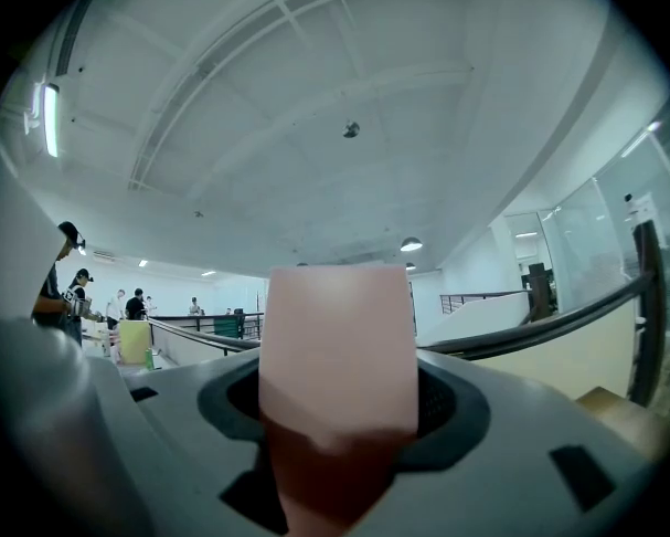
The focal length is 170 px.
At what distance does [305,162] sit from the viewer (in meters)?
2.559

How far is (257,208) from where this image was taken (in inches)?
139.26

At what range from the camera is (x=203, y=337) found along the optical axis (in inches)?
31.65

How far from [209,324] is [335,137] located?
535.3cm

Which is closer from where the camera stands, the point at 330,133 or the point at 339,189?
the point at 330,133

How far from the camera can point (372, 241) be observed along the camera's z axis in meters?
5.409

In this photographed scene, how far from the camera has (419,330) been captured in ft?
20.349

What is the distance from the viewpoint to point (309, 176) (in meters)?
2.852

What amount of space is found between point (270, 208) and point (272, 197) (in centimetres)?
37.6

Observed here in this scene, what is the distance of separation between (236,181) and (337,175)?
1918mm

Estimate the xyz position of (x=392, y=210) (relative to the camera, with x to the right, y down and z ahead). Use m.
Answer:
(1.416, -1.443, 3.870)

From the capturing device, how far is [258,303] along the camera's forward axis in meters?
5.313

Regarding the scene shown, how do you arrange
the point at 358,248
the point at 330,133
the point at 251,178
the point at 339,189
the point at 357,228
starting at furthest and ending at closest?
the point at 358,248
the point at 357,228
the point at 339,189
the point at 251,178
the point at 330,133

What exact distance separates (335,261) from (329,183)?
385.1 centimetres

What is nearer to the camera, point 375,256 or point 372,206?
point 372,206

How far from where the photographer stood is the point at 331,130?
2.018m

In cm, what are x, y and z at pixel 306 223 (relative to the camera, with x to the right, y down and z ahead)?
(-76.3, -118.0, 430.0)

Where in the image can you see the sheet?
[337,343]
